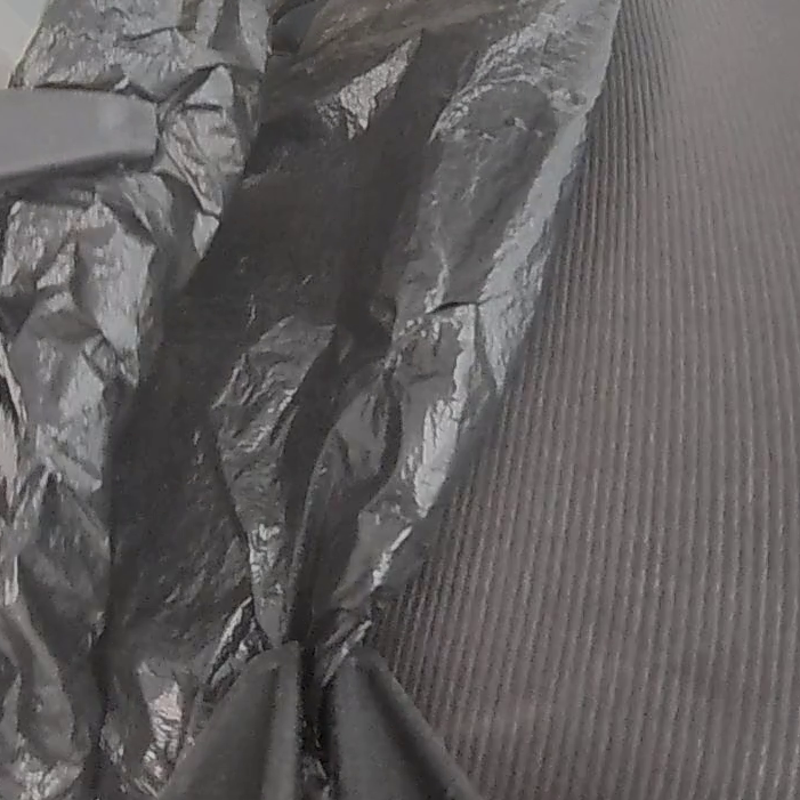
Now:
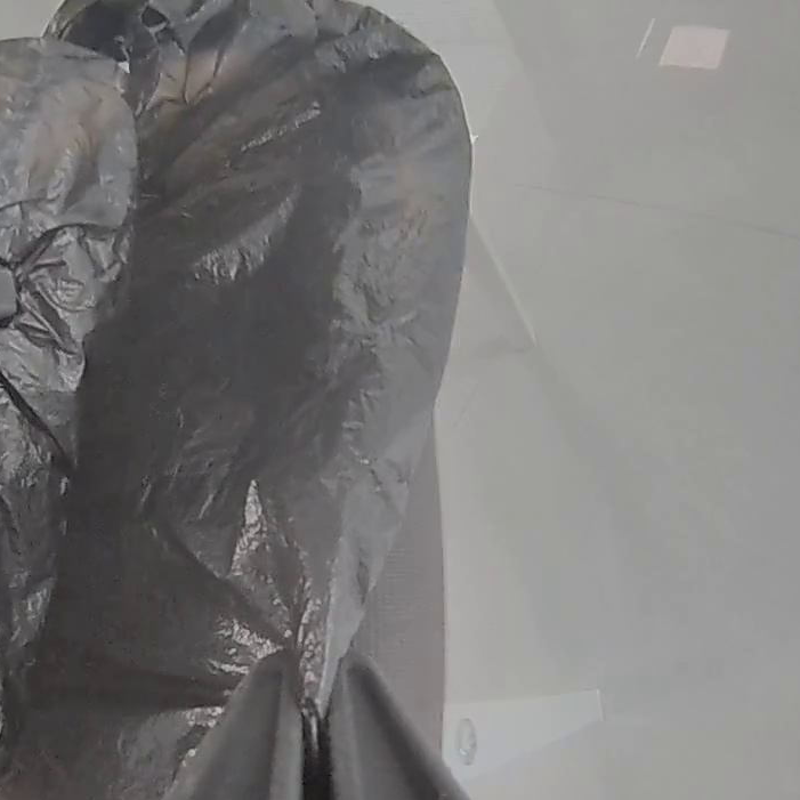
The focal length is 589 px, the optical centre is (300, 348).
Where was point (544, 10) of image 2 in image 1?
out of view
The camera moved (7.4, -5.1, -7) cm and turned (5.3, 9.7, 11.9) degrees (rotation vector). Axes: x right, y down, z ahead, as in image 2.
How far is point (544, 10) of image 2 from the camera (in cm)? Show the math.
In image 1: out of view, so can't triangulate
Depth ≈ 82.7 cm
